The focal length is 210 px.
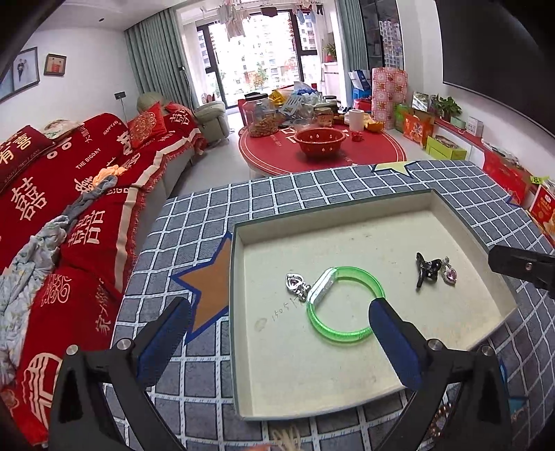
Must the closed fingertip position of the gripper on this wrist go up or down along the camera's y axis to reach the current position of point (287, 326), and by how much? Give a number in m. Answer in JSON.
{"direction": "down", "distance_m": 0.048}

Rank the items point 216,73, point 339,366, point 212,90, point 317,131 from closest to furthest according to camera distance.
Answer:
point 339,366
point 317,131
point 216,73
point 212,90

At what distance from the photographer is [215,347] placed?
18.3cm

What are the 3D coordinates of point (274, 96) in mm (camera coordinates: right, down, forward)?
(-35, -968, 1248)

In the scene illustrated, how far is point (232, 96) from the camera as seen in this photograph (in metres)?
3.692

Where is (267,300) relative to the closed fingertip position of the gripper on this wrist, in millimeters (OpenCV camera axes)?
(-13, 30, 82)

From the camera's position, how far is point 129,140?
58.69 inches

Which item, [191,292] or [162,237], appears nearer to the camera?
[191,292]

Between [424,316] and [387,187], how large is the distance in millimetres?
232

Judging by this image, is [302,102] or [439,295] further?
[302,102]

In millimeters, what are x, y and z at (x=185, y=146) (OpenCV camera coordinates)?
(-789, -761, 1547)

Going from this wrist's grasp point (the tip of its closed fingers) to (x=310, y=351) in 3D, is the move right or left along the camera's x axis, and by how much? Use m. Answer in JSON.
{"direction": "right", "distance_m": 0.027}

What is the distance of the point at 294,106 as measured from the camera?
1.022m

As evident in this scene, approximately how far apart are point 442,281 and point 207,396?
268mm

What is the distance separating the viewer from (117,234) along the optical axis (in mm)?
707

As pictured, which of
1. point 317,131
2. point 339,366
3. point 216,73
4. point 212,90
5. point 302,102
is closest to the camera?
point 339,366

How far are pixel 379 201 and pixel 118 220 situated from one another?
95.6cm

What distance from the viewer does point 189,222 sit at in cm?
34.2

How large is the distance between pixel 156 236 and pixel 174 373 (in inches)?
9.15

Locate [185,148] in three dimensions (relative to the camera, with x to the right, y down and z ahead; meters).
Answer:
(-0.792, -0.741, 1.553)

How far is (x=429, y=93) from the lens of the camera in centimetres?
162.1

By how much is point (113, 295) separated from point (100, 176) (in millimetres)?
804

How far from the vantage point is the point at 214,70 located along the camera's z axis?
3.212 meters

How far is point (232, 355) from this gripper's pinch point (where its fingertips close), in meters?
0.069

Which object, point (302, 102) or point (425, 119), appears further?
point (425, 119)

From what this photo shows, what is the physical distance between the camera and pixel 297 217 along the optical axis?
260 millimetres

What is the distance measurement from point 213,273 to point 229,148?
7.415 feet
